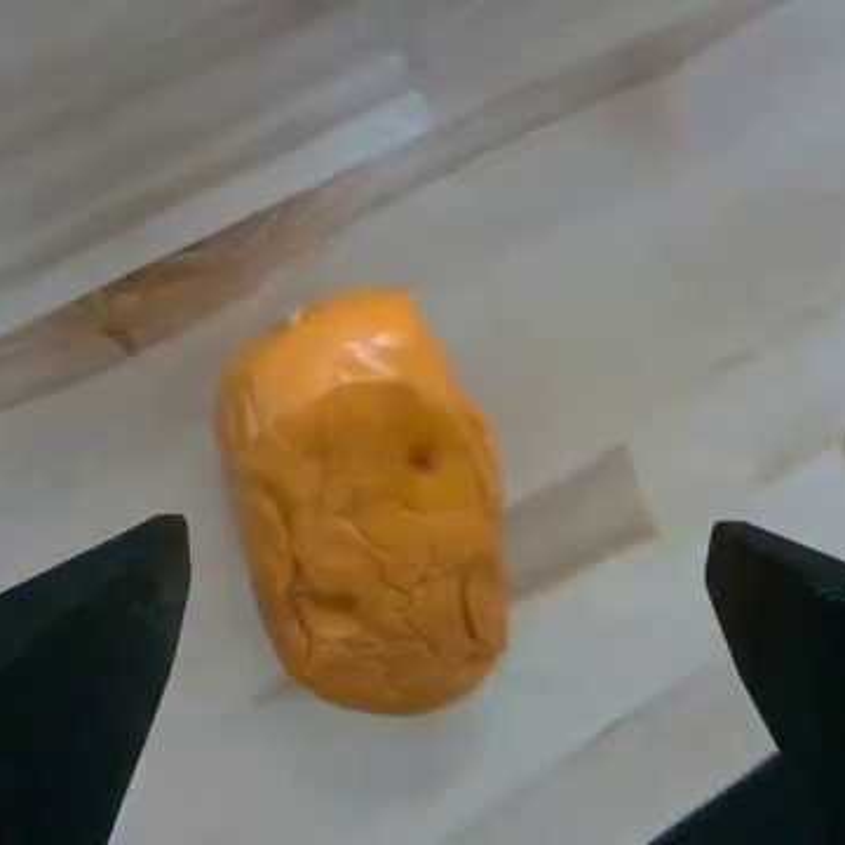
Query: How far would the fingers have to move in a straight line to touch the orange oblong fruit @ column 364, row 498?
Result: 28 millimetres away.
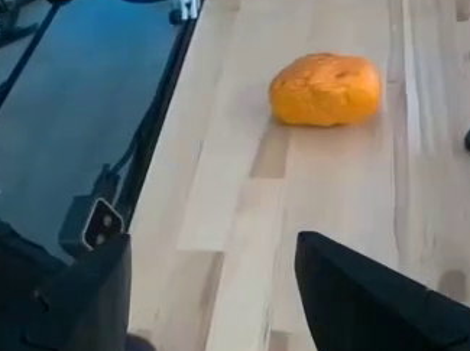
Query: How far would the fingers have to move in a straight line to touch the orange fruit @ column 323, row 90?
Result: 296 millimetres away.
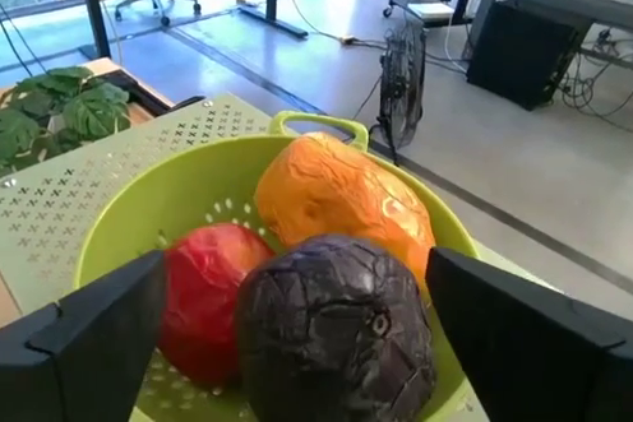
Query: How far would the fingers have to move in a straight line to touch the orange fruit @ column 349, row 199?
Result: 57 millimetres away.
